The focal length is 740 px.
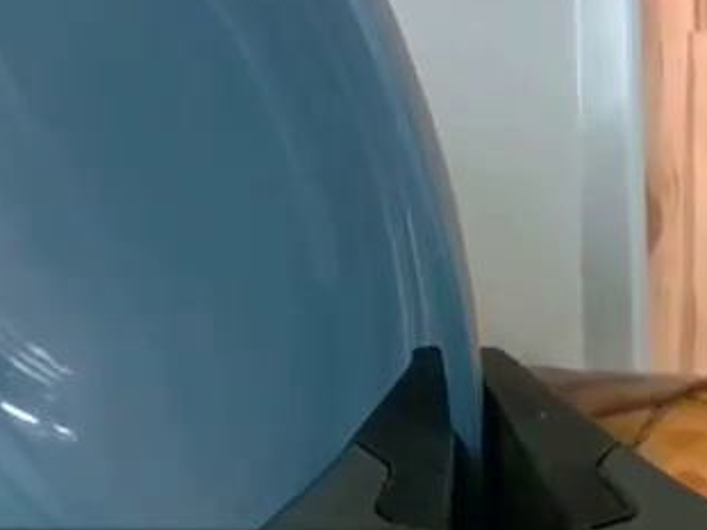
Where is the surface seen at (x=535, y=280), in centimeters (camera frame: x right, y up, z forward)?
(8.3, -0.7, 33.0)

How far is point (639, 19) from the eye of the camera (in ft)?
1.087

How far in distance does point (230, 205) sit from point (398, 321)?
37 millimetres

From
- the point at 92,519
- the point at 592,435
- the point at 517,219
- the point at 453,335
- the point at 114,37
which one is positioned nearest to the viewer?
the point at 592,435

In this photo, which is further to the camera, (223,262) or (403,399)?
(223,262)

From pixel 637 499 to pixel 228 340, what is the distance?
8.7 centimetres

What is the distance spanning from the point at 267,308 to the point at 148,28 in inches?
2.00

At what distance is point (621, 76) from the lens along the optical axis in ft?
1.082

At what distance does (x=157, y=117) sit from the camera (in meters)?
0.130

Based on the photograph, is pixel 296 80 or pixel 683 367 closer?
pixel 296 80

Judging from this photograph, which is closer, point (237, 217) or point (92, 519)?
point (237, 217)

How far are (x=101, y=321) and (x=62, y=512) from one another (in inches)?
1.68

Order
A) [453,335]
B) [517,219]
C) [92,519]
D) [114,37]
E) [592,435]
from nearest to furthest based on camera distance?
1. [592,435]
2. [453,335]
3. [114,37]
4. [92,519]
5. [517,219]

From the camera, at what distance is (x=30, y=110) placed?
0.140 meters

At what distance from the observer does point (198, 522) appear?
0.144m

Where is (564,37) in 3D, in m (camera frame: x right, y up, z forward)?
(0.099, 0.106, 0.335)

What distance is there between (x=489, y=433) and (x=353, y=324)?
3.9 centimetres

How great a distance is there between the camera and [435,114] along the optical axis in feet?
1.023

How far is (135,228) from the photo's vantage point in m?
0.139

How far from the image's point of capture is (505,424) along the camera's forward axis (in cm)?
8.0

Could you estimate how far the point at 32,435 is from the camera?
0.515 ft

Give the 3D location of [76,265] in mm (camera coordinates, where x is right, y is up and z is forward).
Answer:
(-54, 0, 146)

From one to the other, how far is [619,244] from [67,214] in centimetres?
25.5
